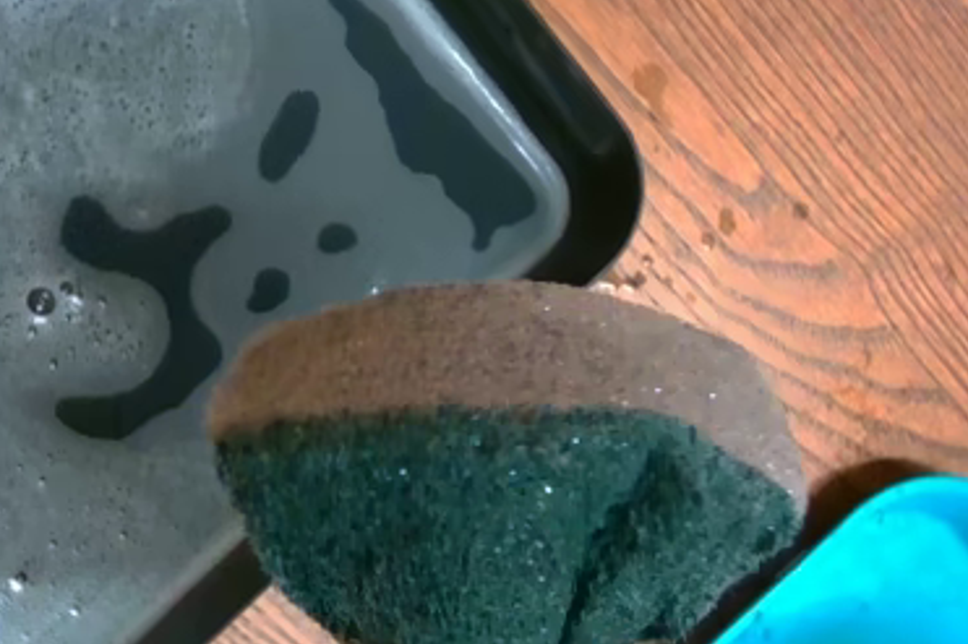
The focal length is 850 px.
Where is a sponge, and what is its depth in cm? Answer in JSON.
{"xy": [510, 475], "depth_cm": 6.7}
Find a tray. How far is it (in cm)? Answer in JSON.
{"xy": [11, 165], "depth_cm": 21.2}
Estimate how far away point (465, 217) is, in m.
0.238
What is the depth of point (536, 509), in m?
0.069
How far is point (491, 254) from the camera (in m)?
0.241
